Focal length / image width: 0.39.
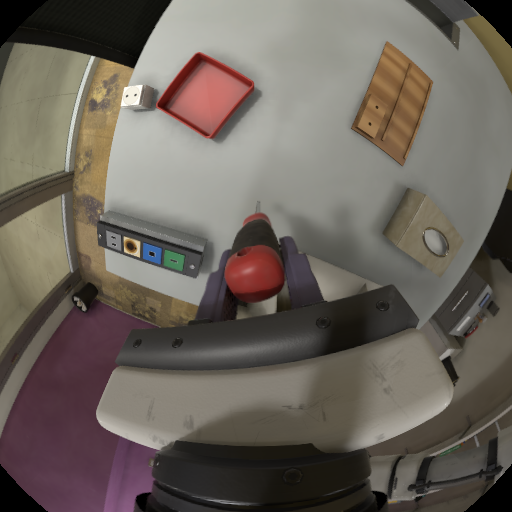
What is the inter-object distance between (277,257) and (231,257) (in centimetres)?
2.5

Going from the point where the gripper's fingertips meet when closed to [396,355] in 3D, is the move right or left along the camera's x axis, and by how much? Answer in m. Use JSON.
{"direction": "right", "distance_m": 0.033}

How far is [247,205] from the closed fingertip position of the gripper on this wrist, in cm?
22.8

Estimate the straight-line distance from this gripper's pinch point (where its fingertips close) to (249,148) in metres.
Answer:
0.240

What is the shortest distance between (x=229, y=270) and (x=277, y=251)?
30 millimetres

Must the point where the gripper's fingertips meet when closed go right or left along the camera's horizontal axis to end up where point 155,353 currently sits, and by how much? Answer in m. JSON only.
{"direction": "left", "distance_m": 0.039}

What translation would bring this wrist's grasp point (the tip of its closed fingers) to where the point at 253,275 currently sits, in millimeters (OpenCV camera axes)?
(-4, 11, -55)

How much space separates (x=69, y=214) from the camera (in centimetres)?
102.3

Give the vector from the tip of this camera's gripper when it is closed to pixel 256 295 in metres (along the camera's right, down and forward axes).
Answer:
(-0.003, 0.022, -0.049)

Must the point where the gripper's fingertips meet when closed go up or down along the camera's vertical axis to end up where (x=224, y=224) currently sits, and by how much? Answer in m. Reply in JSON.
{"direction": "up", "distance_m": 0.060}

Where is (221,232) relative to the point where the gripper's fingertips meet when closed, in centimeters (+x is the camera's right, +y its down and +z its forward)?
(-7.1, -4.5, 23.5)

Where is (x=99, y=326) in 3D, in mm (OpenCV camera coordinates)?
(-1402, 632, 1315)

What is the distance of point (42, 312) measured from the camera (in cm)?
84.6

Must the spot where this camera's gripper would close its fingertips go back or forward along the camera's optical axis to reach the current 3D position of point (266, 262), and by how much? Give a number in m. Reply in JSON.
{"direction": "back", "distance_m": 0.055}

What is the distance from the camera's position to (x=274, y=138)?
0.976 ft

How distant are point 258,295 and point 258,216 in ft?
0.287

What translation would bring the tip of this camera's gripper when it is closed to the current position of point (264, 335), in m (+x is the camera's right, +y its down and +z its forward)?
(0.000, 0.026, -0.094)

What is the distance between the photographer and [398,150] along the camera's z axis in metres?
0.284

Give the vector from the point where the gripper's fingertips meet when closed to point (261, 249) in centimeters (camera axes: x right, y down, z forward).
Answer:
(0.0, -0.2, -4.9)

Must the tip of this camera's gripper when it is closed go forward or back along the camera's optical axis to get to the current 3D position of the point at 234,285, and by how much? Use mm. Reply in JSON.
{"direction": "back", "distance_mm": 50}
